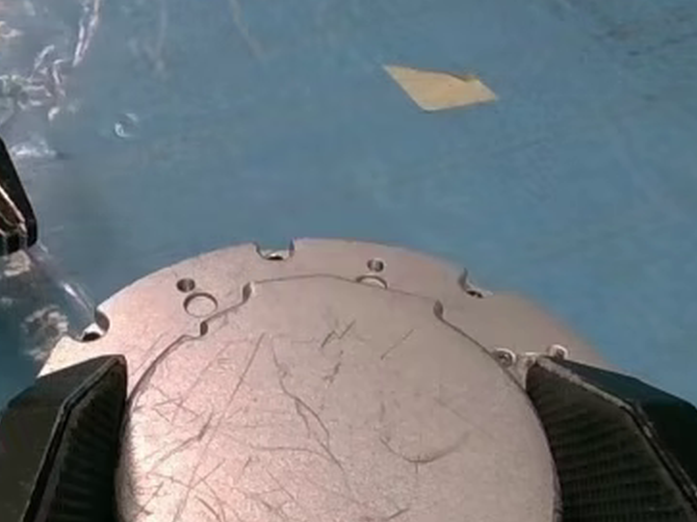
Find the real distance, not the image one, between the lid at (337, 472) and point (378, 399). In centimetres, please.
1.2 cm.
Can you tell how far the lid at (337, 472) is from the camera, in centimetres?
8.6 cm.
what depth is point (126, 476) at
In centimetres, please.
8.3 cm.
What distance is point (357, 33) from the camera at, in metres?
0.277 m.
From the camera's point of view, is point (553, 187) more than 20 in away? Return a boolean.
False
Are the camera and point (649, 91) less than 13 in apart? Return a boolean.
True
